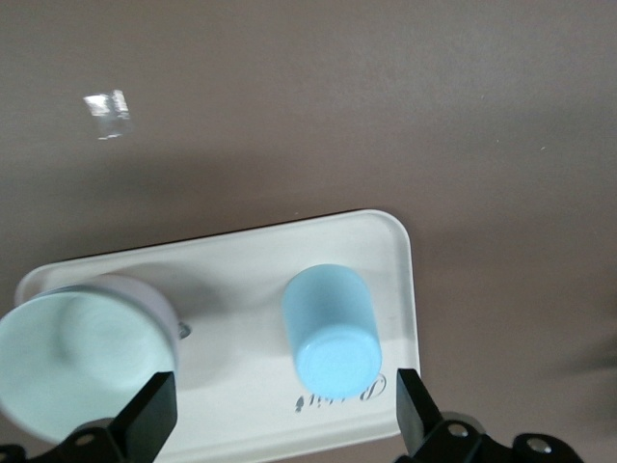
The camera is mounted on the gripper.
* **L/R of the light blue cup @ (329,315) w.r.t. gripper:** Right.
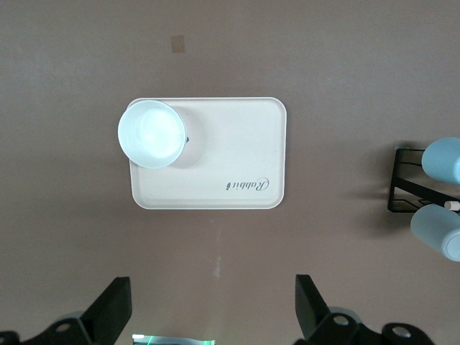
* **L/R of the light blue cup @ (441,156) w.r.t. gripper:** Right.
